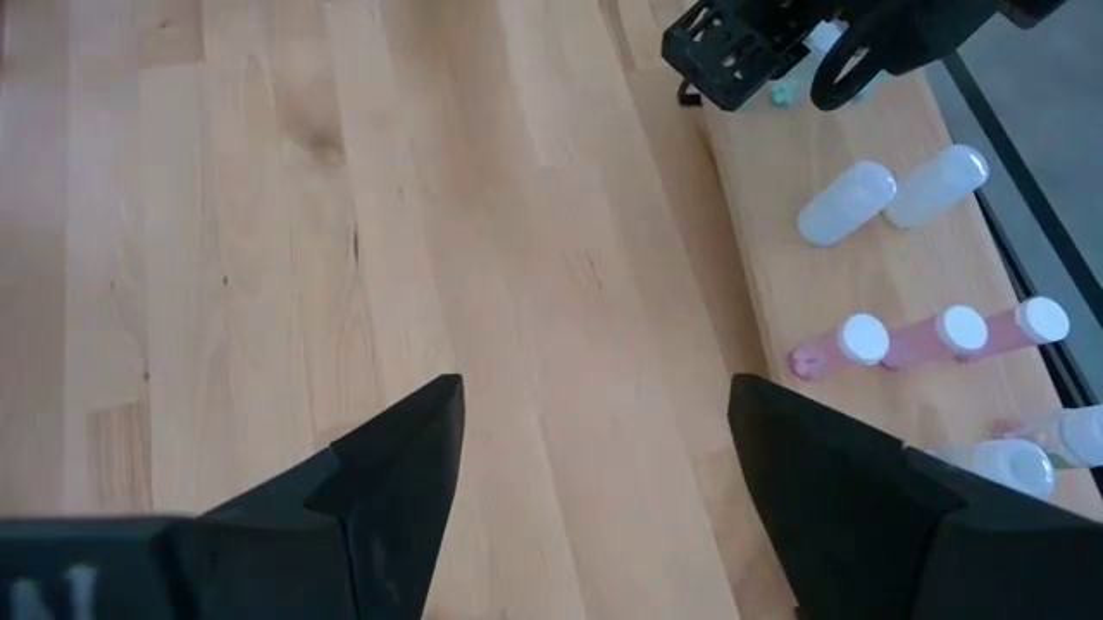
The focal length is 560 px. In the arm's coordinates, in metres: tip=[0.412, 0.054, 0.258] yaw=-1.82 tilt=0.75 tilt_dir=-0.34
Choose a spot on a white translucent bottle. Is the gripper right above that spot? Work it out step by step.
White translucent bottle: at (1009, 462)
Spot straight below the gripper: (535, 493)
Offset right in the picture ≈ 0.244 m
Offset up in the picture ≈ 0.011 m
Picture right, in the arm's axes = (cos(yaw), sin(yaw)) = (cos(-1.82), sin(-1.82)) = (-0.247, -0.969)
Picture up, in the arm's axes = (-sin(yaw), cos(yaw)) = (0.969, -0.247)
Move = offset right * picture right + offset up * picture up = 0.244 * (-0.247, -0.969) + 0.011 * (0.969, -0.247) = (-0.050, -0.239) m
Target = tip + move = (0.412, 0.054) + (-0.050, -0.239) = (0.362, -0.185) m
Length of the move = sqrt((-0.050)^2 + (-0.239)^2) = 0.244 m
Lined up (within 0.02 m)? 0.244 >= 0.02, so no
